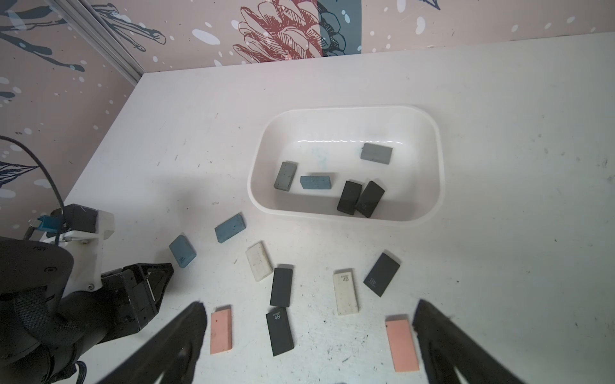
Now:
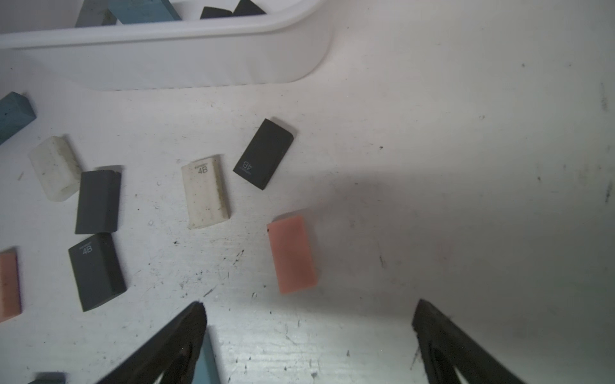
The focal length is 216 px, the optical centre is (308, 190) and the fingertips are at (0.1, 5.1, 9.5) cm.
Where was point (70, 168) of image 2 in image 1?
[268, 263]
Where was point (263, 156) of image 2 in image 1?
[382, 277]
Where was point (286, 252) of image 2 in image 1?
[398, 342]
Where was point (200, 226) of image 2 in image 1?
[342, 314]
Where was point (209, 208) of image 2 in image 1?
[350, 304]
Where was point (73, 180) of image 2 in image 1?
[269, 271]
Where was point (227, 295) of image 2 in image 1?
[357, 364]
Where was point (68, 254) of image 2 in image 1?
[265, 317]
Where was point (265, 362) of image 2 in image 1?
out of view
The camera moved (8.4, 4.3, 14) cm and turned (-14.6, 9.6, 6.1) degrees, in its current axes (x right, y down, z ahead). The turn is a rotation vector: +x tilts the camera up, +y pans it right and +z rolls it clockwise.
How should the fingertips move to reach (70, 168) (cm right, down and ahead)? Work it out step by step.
Same point in image 1: (268, 263)
Lens distortion: small
Corrected for the turn = (268, 263) rotated by (14.6, -9.6, -6.1) degrees = (237, 213)
Shift in x = 237 − 70 = 167 px
Pixels from centre = 237 − 308 = -71 px
Depth = (focal length × move right − pixels from centre × move ahead) / shift = (216 × 8.4 − (-71) × 14) / 167 = (1814.4 − (-994)) / 167 = 2808.4 / 167 = 16.8 cm
Right of the camera = (x − centre x) × depth / focal length = (70 − 308) × 16.8 / 216 = -18.5 cm
Down from the camera = (y − centre y) × depth / focal length = (168 − 190) × 16.8 / 216 = -1.7 cm
Offset = (right, down, depth) − fingertips = (-18.5, -1.7, 16.8) − (0.1, 5.1, 9.5) = (-18.6, -6.8, 7.3) cm
Between the fingers? no
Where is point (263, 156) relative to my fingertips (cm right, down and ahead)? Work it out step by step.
Same point in image 1: (382, 277)
Lens distortion: small
Corrected for the turn = (382, 277) rotated by (14.6, -9.6, -6.1) degrees = (345, 210)
Shift in x = 345 − 263 = 82 px
Pixels from centre = 345 − 308 = 37 px
Depth = (focal length × move right − pixels from centre × move ahead) / shift = (216 × 8.4 − 37 × 14) / 82 = (1814.4 − 518) / 82 = 1296.4 / 82 = 15.8 cm
Right of the camera ≈ -3.2 cm
Down from the camera ≈ -2.3 cm
Offset = (right, down, depth) − fingertips = (-3.2, -2.3, 15.8) − (0.1, 5.1, 9.5) = (-3.3, -7.4, 6.3) cm
Between the fingers? no
